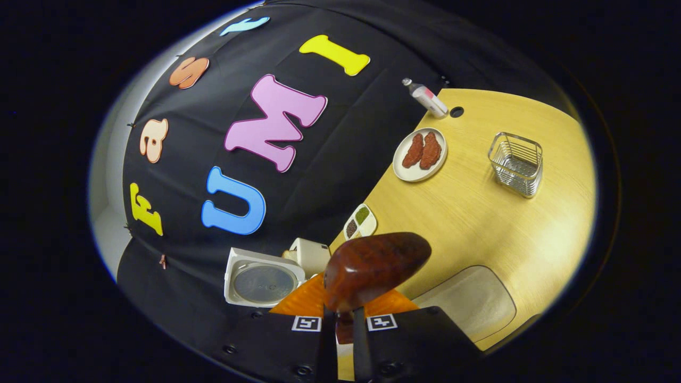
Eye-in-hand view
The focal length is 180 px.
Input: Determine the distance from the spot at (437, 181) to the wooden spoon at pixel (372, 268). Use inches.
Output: 17.1 inches
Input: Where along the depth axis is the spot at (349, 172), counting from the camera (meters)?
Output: 0.708 meters
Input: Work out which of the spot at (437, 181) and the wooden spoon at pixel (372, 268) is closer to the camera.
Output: the wooden spoon at pixel (372, 268)
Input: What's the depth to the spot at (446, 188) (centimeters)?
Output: 37.4 centimeters
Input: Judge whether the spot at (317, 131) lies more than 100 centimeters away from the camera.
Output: no
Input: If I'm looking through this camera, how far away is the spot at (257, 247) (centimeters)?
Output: 73.1 centimeters
